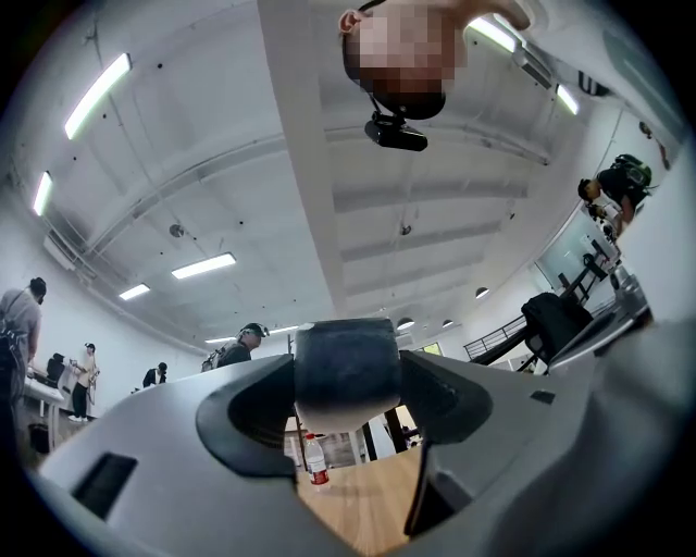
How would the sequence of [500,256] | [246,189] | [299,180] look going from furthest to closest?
1. [500,256]
2. [246,189]
3. [299,180]

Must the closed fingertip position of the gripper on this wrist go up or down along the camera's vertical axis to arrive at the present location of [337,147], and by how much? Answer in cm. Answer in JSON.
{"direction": "up", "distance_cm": 184.0}

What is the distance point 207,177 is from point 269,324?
5.411m

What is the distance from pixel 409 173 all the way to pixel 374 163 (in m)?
0.691

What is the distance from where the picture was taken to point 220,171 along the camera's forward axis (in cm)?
158.8

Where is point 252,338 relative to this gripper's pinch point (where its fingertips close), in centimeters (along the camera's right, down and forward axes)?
(-92.0, 54.1, 128.1)

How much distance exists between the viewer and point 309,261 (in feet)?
12.172

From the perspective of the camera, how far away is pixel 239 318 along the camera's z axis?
5.009 meters

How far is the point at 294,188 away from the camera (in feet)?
7.605

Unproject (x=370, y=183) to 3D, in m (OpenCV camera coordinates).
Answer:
(0.366, -1.567, 2.530)

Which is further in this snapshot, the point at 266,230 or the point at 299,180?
the point at 266,230

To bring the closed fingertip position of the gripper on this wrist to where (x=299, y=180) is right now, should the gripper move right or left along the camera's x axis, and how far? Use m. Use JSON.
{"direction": "left", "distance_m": 0.300}

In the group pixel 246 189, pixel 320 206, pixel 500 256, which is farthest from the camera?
pixel 500 256

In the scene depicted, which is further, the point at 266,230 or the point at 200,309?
the point at 200,309

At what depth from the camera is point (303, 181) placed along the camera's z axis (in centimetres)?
89.7

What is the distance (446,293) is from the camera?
6.823 metres

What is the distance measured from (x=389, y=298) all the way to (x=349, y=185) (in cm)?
457.3

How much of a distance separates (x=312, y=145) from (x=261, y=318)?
5800 mm

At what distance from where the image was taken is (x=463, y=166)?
8.130 feet

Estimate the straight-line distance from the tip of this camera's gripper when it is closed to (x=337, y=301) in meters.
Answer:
2.197

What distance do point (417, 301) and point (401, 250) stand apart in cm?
371.4

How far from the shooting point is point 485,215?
3.750 m

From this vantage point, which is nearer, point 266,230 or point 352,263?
point 266,230

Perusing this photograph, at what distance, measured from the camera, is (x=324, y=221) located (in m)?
1.180

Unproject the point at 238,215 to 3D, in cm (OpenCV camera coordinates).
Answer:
(-184.6, -102.6, 238.6)

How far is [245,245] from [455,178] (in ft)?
14.387

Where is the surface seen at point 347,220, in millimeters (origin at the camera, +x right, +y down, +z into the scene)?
(-19, -1091, 3080)
